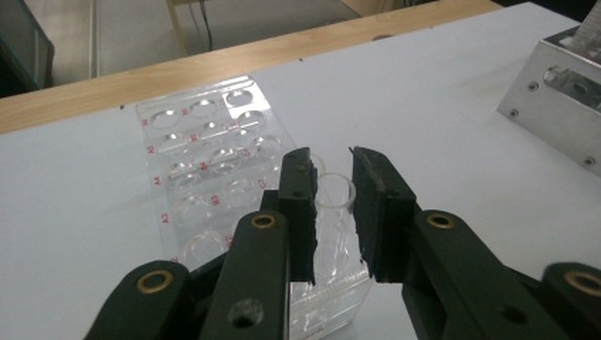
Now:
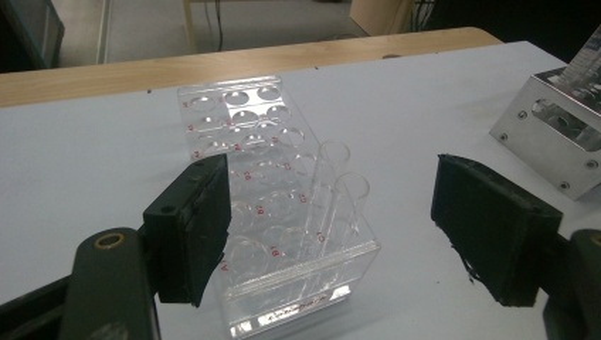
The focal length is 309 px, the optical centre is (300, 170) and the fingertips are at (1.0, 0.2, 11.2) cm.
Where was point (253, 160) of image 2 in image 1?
[222, 180]
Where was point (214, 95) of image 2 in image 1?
[178, 107]
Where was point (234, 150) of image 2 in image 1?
[201, 170]
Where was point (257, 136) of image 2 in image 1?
[228, 150]
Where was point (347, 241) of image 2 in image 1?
[338, 267]
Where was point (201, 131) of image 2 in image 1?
[164, 150]
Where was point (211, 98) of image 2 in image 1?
[175, 111]
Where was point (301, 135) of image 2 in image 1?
[278, 143]
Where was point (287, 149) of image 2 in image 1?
[262, 162]
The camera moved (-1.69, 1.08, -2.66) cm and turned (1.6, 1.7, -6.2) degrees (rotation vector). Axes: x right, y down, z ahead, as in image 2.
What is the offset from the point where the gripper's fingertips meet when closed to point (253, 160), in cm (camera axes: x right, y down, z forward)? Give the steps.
Same point in image 1: (222, 180)
Lens distortion: small
Corrected for the turn = (222, 180) rotated by (-1.6, -1.7, 6.2) degrees = (211, 180)
Disparity in x = 211 - 253 = -42 px
Pixels from centre = 211 - 300 = -89 px
Depth = (focal length * move right - pixels from centre * move ahead) / disparity = (309 * (-1.69) - (-89) * (-2.66)) / (-42) = (-522.21 - 236.74) / (-42) = -758.95 / (-42) = 18.1 cm
Right of the camera = (x - centre x) * depth / focal length = (253 - 300) * 18.1 / 309 = -2.8 cm
Down from the camera = (y - centre y) * depth / focal length = (160 - 170) * 18.1 / 309 = -0.6 cm
From the fingertips = (right, down, depth) - fingertips = (-2.8, -0.6, 18.1) - (1.0, 0.2, 11.2) = (-3.8, -0.8, 6.9) cm
Between the fingers? no
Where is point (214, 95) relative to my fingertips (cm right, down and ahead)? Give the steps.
Same point in image 1: (178, 107)
Lens distortion: small
Corrected for the turn = (178, 107) rotated by (-1.6, -1.7, 6.2) degrees = (175, 102)
Disparity in x = 175 - 214 = -39 px
Pixels from centre = 175 - 300 = -125 px
Depth = (focal length * move right - pixels from centre * move ahead) / disparity = (309 * (-1.69) - (-125) * (-2.66)) / (-39) = (-522.21 - 332.5) / (-39) = -854.71 / (-39) = 21.9 cm
Right of the camera = (x - centre x) * depth / focal length = (214 - 300) * 21.9 / 309 = -6.1 cm
Down from the camera = (y - centre y) * depth / focal length = (95 - 170) * 21.9 / 309 = -5.3 cm
From the fingertips = (right, down, depth) - fingertips = (-6.1, -5.3, 21.9) - (1.0, 0.2, 11.2) = (-7.1, -5.5, 10.7) cm
Between the fingers? no
